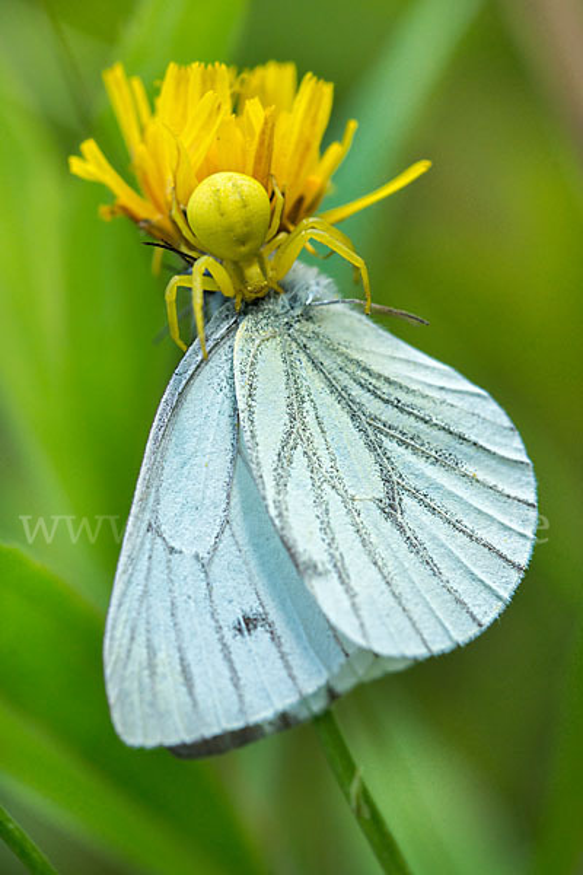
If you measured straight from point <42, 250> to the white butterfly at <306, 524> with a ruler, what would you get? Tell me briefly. Around 3.4 centimetres.
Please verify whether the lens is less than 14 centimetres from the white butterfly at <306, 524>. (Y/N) Y.
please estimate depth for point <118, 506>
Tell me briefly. Roughly 9.0 centimetres from the viewpoint.
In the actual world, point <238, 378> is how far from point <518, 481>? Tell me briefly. That's roughly 1.6 centimetres.
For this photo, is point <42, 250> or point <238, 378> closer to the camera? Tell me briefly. Point <238, 378> is in front.
